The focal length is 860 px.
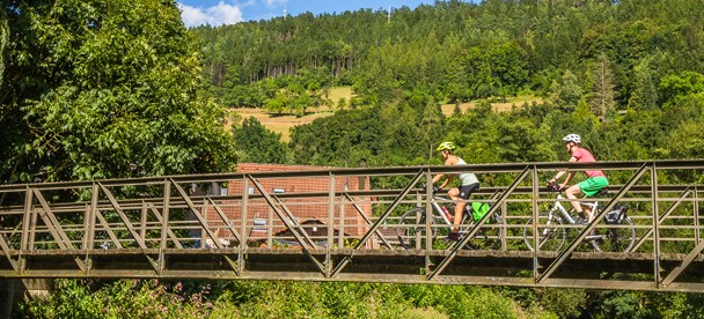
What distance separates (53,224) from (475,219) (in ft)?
24.6

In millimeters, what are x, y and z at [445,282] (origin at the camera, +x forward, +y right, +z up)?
(11288, 1229, -1624)

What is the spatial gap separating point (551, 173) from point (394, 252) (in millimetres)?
27762

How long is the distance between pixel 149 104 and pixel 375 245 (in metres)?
15.1

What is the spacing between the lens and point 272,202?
12.9 meters

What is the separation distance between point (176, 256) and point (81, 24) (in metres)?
9.75

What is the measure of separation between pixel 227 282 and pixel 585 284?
17341 mm

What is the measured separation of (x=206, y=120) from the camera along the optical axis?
26.5 meters

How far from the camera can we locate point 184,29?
30225 millimetres

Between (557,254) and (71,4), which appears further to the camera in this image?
(71,4)

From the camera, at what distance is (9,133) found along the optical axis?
2062 cm

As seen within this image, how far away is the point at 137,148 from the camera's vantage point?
22.0 metres

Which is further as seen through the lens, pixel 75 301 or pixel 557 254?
pixel 75 301

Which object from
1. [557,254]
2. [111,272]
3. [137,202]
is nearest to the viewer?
[557,254]

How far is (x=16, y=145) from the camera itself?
2055 cm

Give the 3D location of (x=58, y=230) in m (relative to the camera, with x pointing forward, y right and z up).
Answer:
(15.98, -5.27, -1.29)

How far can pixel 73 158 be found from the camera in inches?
818

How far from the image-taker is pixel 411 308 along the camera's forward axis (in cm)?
3208

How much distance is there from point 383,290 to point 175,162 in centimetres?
1114

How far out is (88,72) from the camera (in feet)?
69.4

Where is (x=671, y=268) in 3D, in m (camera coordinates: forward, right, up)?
(10.61, 4.02, -1.38)

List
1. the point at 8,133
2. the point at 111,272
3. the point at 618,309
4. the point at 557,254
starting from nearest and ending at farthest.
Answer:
the point at 557,254 → the point at 111,272 → the point at 8,133 → the point at 618,309
